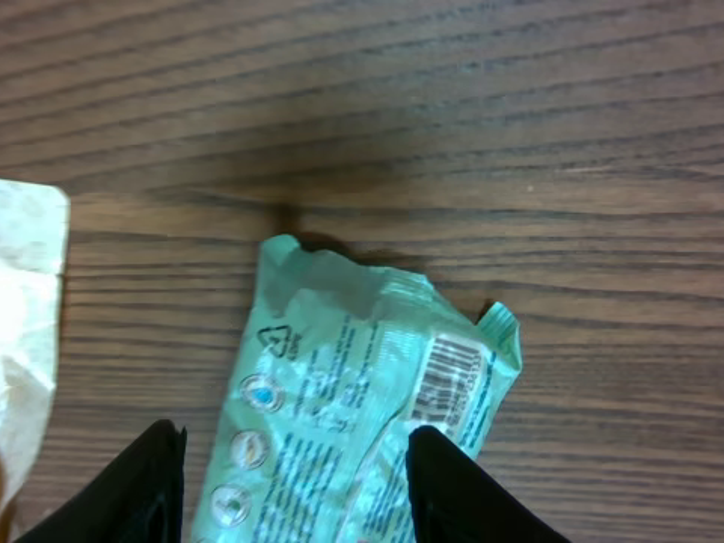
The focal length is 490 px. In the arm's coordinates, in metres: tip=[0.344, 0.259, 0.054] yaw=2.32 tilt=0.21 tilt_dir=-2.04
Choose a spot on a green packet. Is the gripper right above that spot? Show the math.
Green packet: pixel (367, 364)
Spot straight below the gripper: (317, 376)
Offset right in the image ≈ 0.013 m
Offset up in the image ≈ 0.004 m
Image right, in the arm's axes = (cos(yaw), sin(yaw)) = (cos(2.32), sin(2.32)) = (-0.681, 0.732)
Image up, in the arm's axes = (-sin(yaw), cos(yaw)) = (-0.732, -0.681)
Move = offset right * image right + offset up * image up = 0.013 * (-0.681, 0.732) + 0.004 * (-0.732, -0.681) = (-0.012, 0.007) m
New position = tip + move = (0.344, 0.259) + (-0.012, 0.007) = (0.332, 0.266) m
Length of the move = sqrt((-0.012)^2 + 0.007^2) = 0.014 m
Lined up (within 0.02 m)? 0.014 < 0.02, so yes
